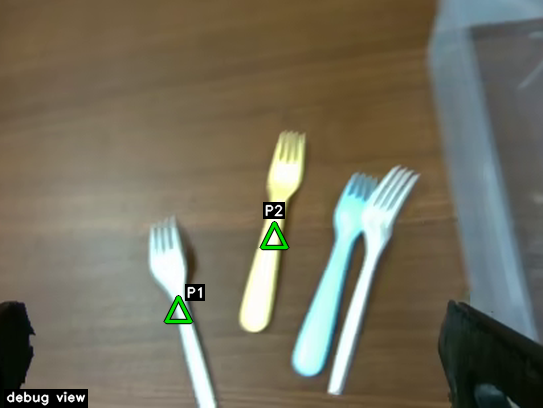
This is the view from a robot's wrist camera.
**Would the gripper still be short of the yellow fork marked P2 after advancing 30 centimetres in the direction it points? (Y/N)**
N

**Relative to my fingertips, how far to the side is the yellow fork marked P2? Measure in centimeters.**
Right 3.0 centimetres

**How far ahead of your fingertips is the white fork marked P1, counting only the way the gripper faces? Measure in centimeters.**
18.6 centimetres

